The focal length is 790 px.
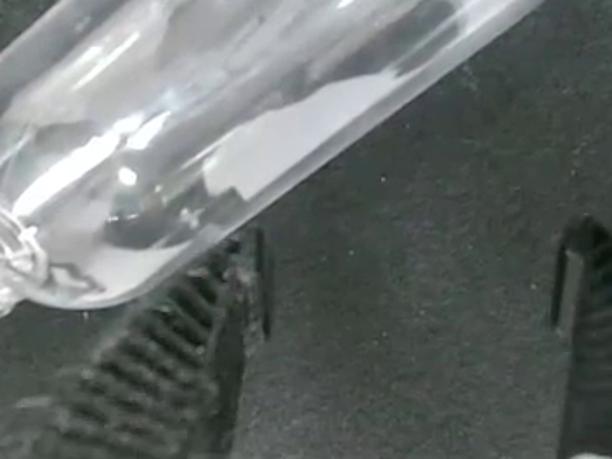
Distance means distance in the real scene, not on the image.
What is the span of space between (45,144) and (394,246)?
7.0 cm

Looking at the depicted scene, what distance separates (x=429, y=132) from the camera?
5.54 inches

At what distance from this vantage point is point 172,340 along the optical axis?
0.337 feet

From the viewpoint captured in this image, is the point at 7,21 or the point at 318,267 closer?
the point at 7,21

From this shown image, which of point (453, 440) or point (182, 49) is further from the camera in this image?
point (453, 440)

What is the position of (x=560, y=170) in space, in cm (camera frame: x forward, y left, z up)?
(14.5, -4.8, 1.1)

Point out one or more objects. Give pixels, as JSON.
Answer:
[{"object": "uncapped bottle", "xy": [257, 30]}]

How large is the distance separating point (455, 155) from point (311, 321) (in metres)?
0.046

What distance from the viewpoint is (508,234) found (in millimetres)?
152

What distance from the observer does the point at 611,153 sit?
5.62 inches

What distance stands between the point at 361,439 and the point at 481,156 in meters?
0.073

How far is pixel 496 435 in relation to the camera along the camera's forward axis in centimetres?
18.0

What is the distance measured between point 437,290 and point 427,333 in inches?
0.43

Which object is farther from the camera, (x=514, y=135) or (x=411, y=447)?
(x=411, y=447)

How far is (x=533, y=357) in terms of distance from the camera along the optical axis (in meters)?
0.169

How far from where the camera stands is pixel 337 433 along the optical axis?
18.0cm

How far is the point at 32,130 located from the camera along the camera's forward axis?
0.112 metres

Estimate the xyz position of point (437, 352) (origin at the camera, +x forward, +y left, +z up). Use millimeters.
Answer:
(168, -28, -26)
